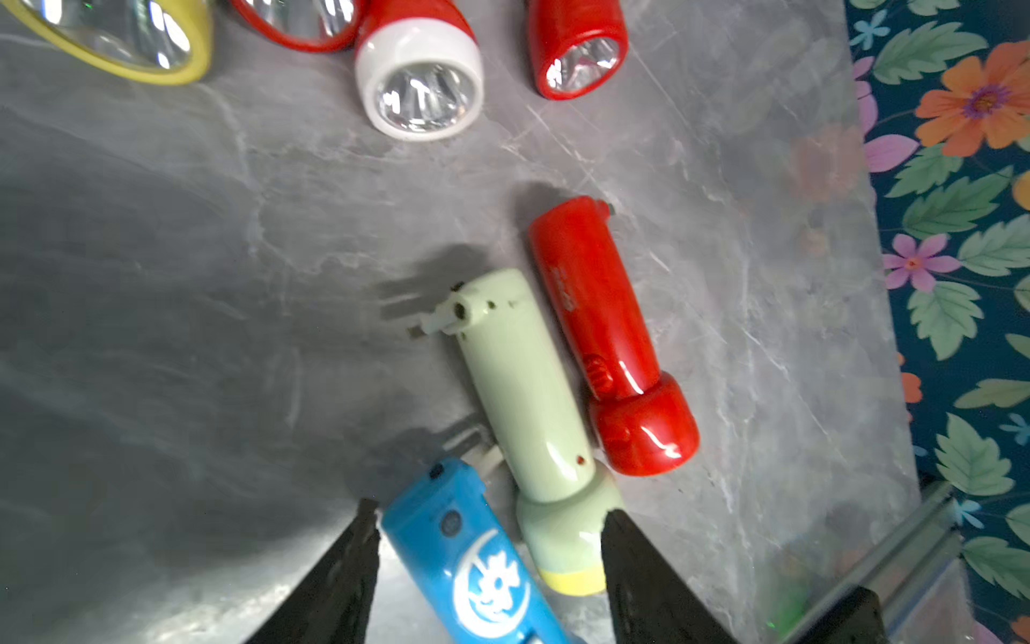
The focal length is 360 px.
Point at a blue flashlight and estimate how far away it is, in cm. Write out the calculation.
Position in the image: (452, 544)
Edge pixels: (425, 596), (513, 547)
Apparent span = √((513 - 425)² + (596 - 547)²) = 101 px
True span ≈ 3.4 cm
Distance = focal length × true span / apparent span = 360 × 3.4 / 101 = 12.1 cm
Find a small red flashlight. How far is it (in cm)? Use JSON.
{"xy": [309, 25], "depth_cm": 13.5}
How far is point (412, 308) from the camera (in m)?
0.155
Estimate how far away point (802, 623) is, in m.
0.255
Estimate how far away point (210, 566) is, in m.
0.119
